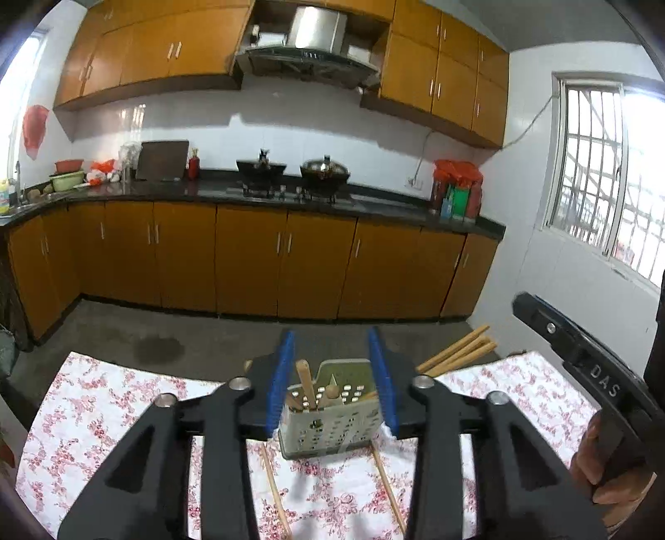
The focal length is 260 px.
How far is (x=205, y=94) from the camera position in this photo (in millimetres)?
1338

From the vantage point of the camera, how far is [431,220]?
1539 millimetres

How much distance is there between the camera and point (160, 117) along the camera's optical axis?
4.326 ft

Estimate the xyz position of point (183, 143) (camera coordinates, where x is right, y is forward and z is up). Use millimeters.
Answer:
(-1037, 1426, 891)

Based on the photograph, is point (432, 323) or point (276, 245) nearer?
point (276, 245)

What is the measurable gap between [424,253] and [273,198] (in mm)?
961

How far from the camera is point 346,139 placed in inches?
66.47

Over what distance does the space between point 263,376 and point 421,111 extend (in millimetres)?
1806

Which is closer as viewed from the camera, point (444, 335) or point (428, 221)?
point (428, 221)

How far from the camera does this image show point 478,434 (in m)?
0.064

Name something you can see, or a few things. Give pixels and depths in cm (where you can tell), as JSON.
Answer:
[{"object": "floral tablecloth", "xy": [104, 415]}, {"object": "pale perforated utensil holder", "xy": [331, 428], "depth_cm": 25.1}]

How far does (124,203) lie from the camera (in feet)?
3.402

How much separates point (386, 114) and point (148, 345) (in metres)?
2.202

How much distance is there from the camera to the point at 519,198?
1436 millimetres

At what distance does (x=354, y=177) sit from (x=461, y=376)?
1.624 m

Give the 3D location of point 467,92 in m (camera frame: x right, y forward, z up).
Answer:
(0.977, 1.312, 1.274)

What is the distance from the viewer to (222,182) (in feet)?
5.029
